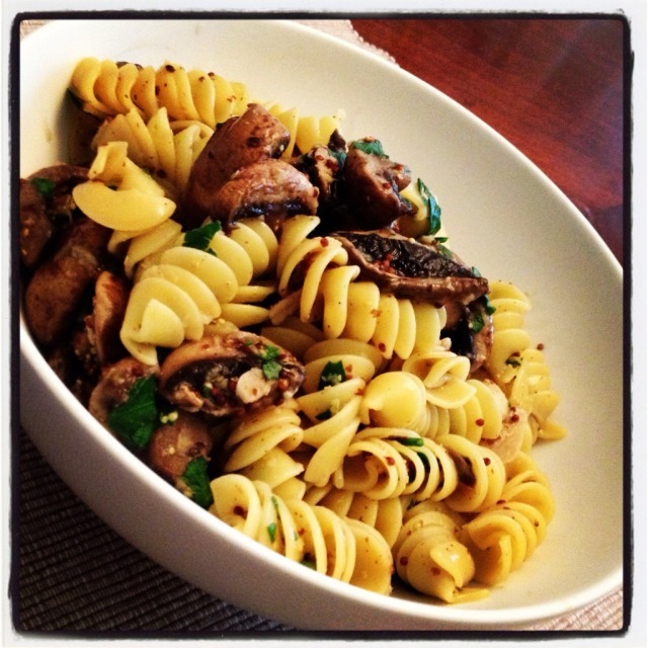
Question: I'd like the distance from the camera to the spiral pasta piece at 305,533.
Answer: 276 millimeters

Question: How long would a straight line from the cooked mushroom slice at 412,268 to the spiral pasta piece at 305,533 be?
Answer: 77 millimeters

Question: If I'm looking through this camera, how far away is the cooked mushroom slice at 412,268?
Answer: 312 millimeters

Question: Guess how far the chopped parsley at 137,414 is from the lens.
Answer: 272 millimeters

